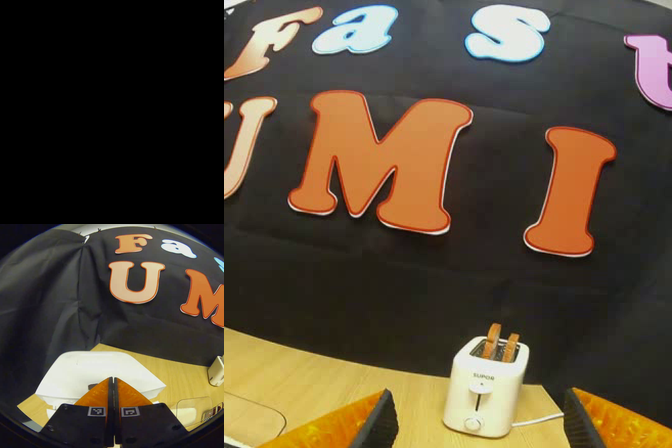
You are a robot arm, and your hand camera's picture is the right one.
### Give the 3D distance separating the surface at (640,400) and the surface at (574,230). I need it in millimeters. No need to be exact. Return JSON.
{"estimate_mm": 534}

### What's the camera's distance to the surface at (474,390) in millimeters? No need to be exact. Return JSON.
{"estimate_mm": 479}

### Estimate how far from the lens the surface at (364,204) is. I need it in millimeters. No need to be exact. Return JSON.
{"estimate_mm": 695}

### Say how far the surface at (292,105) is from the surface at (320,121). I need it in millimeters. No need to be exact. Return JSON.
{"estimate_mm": 123}

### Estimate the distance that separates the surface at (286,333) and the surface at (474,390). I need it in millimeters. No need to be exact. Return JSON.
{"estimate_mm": 540}

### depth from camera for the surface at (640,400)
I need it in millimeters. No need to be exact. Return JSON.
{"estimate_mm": 614}

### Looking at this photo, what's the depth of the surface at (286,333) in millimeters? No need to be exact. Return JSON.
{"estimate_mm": 741}

